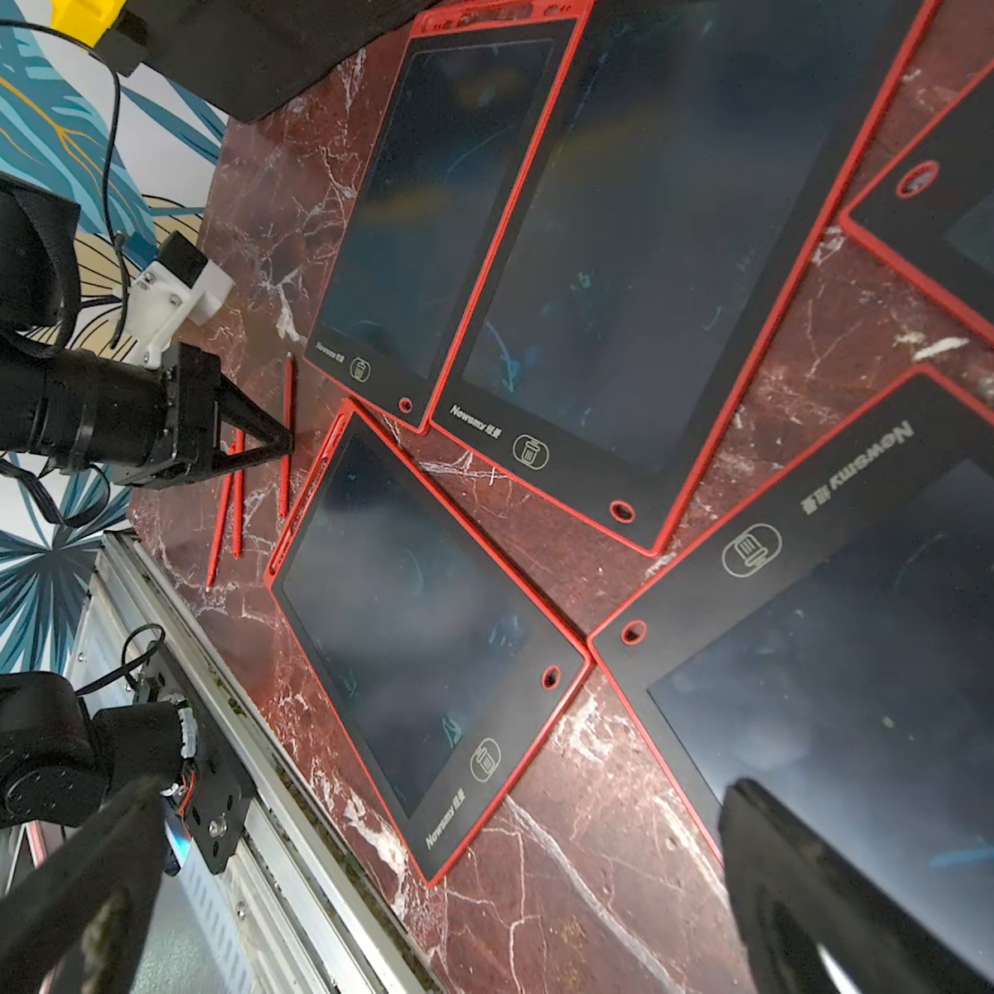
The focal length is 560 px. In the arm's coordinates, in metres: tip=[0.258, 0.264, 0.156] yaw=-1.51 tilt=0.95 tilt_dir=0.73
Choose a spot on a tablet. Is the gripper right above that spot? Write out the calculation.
Tablet: at (448, 660)
Spot straight below the gripper: (705, 716)
Offset right in the picture ~ -0.122 m
Offset up in the picture ~ 0.013 m
Picture right, in the arm's axes = (cos(yaw), sin(yaw)) = (cos(-1.51), sin(-1.51)) = (0.061, -0.998)
Picture up, in the arm's axes = (-sin(yaw), cos(yaw)) = (0.998, 0.061)
Move = offset right * picture right + offset up * picture up = -0.122 * (0.061, -0.998) + 0.013 * (0.998, 0.061) = (0.006, 0.123) m
Target = tip + move = (0.258, 0.264) + (0.006, 0.123) = (0.264, 0.387) m
Length of the move = sqrt(0.006**2 + 0.123**2) = 0.123 m
Lined up (within 0.02 m)? 0.123 >= 0.02, so no
